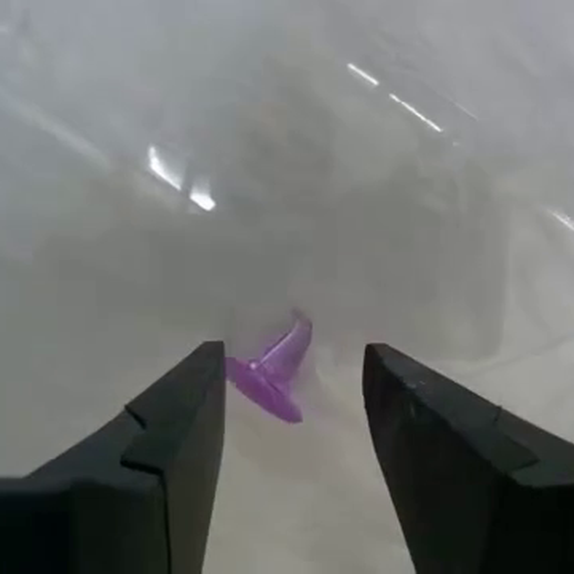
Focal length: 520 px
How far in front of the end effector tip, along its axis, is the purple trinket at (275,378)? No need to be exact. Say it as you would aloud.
eleven millimetres

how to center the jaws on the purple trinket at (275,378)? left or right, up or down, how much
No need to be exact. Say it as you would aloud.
six millimetres to the left, then eight millimetres down

